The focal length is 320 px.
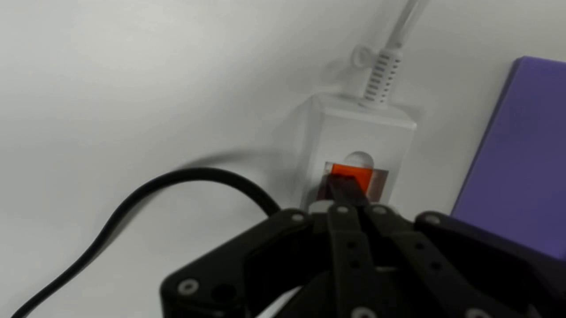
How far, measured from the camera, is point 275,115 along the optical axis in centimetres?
19.4

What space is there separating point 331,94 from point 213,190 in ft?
0.321

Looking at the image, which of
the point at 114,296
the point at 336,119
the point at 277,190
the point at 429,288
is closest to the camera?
the point at 429,288

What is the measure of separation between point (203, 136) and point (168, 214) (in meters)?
0.063

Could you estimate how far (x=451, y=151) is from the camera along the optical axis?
0.680 ft

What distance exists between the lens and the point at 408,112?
0.643 feet

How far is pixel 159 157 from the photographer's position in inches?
8.00

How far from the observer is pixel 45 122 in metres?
0.192

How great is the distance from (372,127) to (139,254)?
0.183 metres

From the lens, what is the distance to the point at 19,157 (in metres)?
0.201

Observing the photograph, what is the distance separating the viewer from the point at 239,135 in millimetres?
199

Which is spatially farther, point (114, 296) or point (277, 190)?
point (114, 296)

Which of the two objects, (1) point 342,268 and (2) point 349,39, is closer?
(1) point 342,268

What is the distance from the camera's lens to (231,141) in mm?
200

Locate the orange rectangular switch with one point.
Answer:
(363, 175)

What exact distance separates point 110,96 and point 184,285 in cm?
14.4

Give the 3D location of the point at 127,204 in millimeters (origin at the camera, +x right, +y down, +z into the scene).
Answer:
(-101, 28, 209)

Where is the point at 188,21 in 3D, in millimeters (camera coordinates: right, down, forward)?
(-51, -74, 173)
